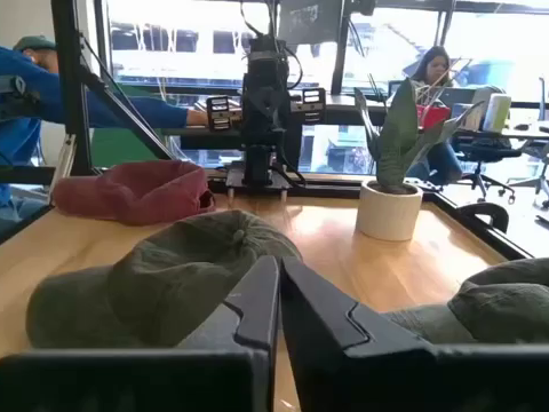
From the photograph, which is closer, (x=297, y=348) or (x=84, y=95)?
(x=297, y=348)

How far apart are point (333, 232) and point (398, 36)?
3358mm

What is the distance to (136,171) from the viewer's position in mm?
663

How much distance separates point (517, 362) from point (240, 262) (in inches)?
12.02

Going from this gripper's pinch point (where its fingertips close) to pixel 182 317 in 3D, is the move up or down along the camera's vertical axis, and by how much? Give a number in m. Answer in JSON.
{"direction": "down", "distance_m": 0.073}

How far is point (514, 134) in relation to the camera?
2611mm

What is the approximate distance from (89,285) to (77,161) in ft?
1.562

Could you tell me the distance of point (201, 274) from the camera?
0.322 m

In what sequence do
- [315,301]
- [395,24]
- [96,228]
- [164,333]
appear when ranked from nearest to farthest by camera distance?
[315,301] → [164,333] → [96,228] → [395,24]

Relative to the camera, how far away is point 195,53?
10.147ft

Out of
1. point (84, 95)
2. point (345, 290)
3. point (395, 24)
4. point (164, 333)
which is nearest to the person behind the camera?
point (164, 333)

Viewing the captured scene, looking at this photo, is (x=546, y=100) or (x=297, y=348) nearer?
(x=297, y=348)

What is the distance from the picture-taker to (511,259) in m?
0.557

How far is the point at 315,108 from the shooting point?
1.990ft

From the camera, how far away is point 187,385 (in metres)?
0.034

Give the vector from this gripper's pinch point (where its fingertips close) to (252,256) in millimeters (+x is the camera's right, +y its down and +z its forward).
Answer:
(-24, 26, 224)

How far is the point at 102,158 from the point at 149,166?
305 millimetres

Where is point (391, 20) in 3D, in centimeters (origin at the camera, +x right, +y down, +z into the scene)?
(103.2, -164.8, 335.6)

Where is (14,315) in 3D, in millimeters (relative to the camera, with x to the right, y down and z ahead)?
(-265, 111, 357)

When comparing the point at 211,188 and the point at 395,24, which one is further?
the point at 395,24

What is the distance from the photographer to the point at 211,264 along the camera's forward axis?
1.088 ft

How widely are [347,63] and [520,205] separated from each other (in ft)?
9.663

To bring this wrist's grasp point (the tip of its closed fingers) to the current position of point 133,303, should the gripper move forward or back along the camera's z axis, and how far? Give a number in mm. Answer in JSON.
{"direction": "forward", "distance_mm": 213}

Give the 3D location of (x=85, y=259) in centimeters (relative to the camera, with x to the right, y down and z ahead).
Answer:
(-25.1, 7.1, 47.3)

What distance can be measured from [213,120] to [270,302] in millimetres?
562

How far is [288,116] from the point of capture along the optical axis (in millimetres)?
599

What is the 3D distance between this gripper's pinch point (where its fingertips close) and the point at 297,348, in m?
0.028
